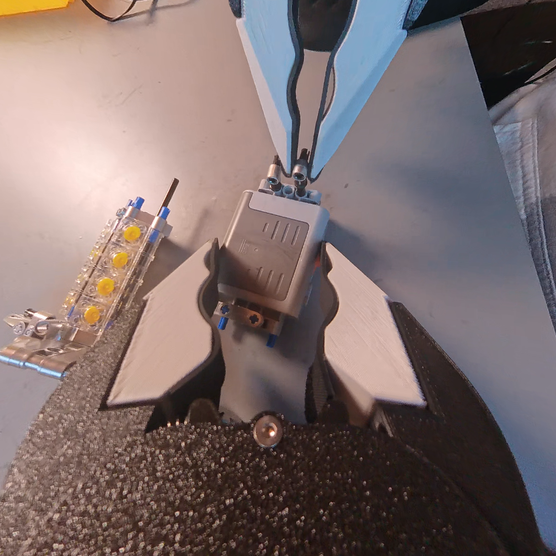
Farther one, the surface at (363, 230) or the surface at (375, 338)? The surface at (363, 230)
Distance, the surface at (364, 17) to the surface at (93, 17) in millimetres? 340 mm
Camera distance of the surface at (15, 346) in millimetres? 103 mm
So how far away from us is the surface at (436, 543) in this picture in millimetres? 41 mm
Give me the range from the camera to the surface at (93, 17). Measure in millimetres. 259 mm
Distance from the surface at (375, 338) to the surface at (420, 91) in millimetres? 213 mm
